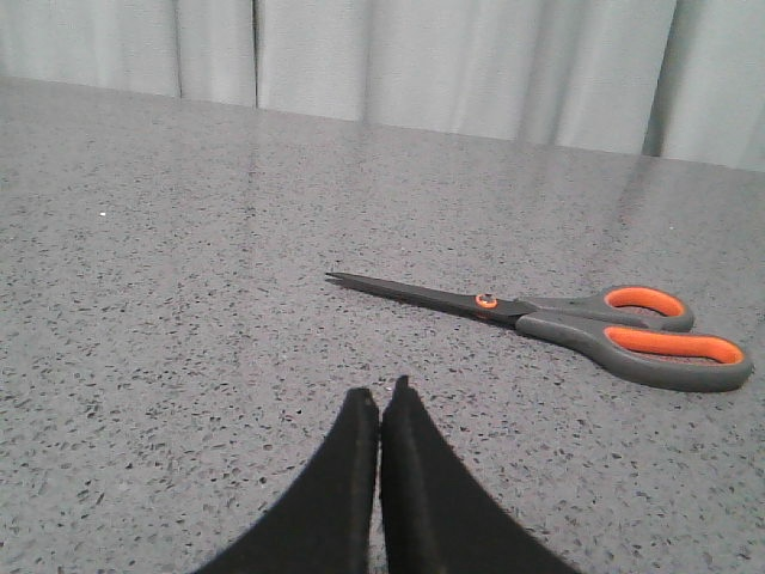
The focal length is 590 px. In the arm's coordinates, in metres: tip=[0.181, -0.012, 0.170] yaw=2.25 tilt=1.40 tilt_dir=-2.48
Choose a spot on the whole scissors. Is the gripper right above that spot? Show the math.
Whole scissors: pixel (563, 327)
Spot straight below the gripper: below the picture
Offset right in the picture ≈ 0.095 m
Offset up in the picture ≈ 0.138 m
Picture right, in the arm's axes = (cos(yaw), sin(yaw)) = (cos(2.25), sin(2.25)) = (-0.628, 0.778)
Picture up, in the arm's axes = (-sin(yaw), cos(yaw)) = (-0.778, -0.628)
Move = offset right · picture right + offset up · picture up = 0.095 · (-0.628, 0.778) + 0.138 · (-0.778, -0.628) = (-0.167, -0.013) m
New position = tip + move = (0.181, -0.012) + (-0.167, -0.013) = (0.014, -0.025) m
Distance to move = √((-0.167)² + (-0.013)²) = 0.168 m
Lined up (within 0.02 m)? 0.168 ≥ 0.02, so no
